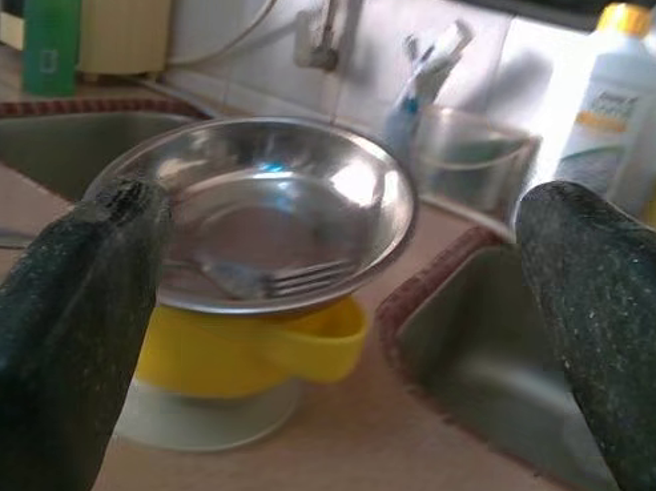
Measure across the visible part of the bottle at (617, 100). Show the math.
True span ≈ 5.9 cm
Endpoints: (585, 92), (648, 108)
Apparent span = √((648 - 585)² + (108 - 92)²) = 65 px
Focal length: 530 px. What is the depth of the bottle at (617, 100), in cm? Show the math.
Depth = focal length · true span / apparent span = 530 · 5.9 / 65 = 48.1 cm
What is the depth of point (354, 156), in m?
0.29
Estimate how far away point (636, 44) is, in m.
0.47
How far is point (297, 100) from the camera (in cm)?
76.3
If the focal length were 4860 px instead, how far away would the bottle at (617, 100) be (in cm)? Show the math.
Depth = focal length · true span / apparent span = 4860 · 5.9 / 65 = 441.1 cm
